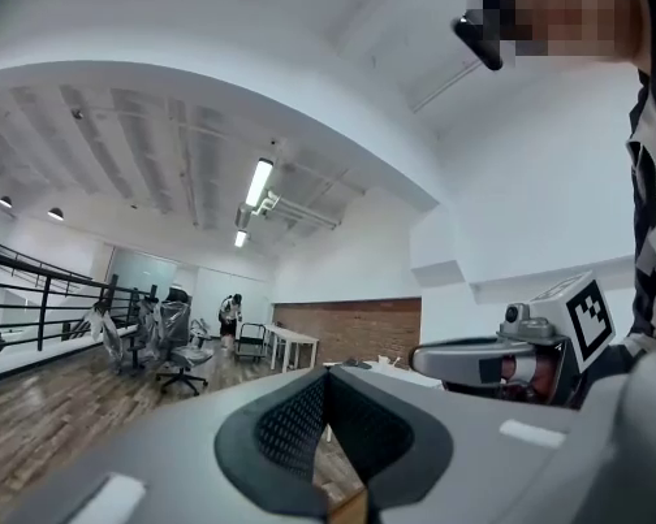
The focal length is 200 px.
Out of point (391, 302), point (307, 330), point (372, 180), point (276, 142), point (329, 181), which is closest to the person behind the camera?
point (372, 180)

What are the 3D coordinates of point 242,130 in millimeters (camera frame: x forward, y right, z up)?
(2385, -1195, 1884)

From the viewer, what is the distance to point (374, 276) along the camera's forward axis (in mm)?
2329

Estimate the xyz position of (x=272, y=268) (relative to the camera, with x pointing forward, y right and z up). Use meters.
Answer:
(5.854, -1.688, -0.190)

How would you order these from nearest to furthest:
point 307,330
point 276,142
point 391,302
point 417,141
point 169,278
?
point 417,141, point 391,302, point 276,142, point 307,330, point 169,278

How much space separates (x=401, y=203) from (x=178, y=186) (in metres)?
4.70

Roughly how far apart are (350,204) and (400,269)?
5.554ft

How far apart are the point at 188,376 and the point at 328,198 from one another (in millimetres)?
3411

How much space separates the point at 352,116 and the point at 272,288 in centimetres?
525.8

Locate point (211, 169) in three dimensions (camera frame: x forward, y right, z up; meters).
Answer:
(3.194, -2.168, 1.760)

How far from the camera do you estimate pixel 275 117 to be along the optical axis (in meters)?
0.96

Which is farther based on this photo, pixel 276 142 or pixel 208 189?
pixel 208 189

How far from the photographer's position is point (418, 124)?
1.67 metres

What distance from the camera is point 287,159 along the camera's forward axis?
93.29 inches

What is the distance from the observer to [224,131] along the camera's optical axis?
7.838 feet

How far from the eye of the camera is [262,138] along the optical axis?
2499mm

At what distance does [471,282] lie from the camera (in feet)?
4.20

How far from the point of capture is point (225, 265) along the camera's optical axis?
5335mm

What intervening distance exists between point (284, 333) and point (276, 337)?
0.21 metres

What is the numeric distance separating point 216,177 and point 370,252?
3246mm

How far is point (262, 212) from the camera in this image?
3.33 metres

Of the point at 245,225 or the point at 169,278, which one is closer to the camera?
the point at 245,225

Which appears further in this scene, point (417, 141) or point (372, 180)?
point (417, 141)
